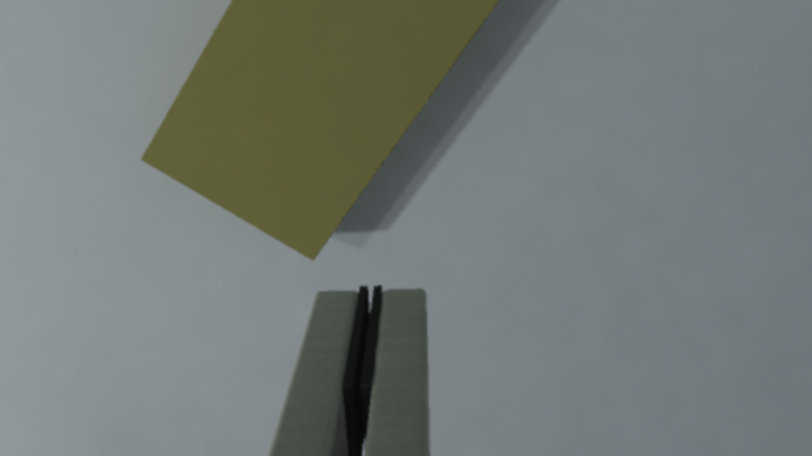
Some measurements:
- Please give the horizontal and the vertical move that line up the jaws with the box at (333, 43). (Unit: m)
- left by 0.043 m, then up by 0.005 m
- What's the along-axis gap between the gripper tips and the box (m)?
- around 0.275 m
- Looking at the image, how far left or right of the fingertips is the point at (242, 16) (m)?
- left by 0.093 m
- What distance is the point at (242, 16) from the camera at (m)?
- around 0.359 m
